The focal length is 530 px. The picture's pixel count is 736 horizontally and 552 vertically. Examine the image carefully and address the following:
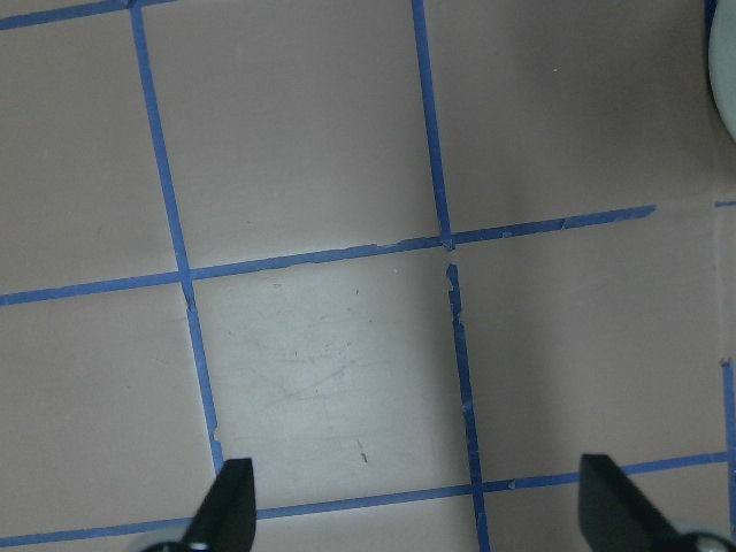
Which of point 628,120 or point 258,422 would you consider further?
point 258,422

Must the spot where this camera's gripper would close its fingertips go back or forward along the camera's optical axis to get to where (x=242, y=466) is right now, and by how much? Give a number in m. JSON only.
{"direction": "back", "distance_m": 0.021}

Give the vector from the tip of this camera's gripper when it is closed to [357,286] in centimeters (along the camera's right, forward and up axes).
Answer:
(-2.6, 32.2, 4.8)

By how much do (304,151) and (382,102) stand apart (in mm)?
80

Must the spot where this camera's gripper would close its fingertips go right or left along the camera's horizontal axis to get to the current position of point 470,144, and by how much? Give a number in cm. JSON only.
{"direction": "right", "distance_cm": 7.3}

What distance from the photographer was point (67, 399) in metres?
0.50

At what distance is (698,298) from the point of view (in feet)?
1.57

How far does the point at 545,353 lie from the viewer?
488 mm

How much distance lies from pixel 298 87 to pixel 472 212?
0.610 ft

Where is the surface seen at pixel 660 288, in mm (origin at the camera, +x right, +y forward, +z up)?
(259, 478, -12)

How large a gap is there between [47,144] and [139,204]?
95 mm

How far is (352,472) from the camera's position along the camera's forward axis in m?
0.51

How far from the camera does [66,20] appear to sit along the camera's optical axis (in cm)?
45.5

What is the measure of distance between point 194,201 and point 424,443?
1.007ft

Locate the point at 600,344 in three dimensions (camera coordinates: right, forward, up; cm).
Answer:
(20.8, 48.6, -6.4)

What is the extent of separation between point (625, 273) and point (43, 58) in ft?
1.79

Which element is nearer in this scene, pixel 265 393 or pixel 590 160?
pixel 590 160

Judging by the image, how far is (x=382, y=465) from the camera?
1.657 ft

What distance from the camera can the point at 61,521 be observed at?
519mm

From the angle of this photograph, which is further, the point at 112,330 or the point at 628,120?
the point at 112,330

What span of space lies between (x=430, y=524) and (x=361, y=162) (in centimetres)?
34.9

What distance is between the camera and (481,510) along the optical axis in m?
0.51

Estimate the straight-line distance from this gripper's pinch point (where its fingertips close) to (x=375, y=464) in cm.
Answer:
36.5

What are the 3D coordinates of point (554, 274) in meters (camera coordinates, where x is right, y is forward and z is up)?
(0.163, 0.478, 0.001)

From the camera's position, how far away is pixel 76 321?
1.612 ft
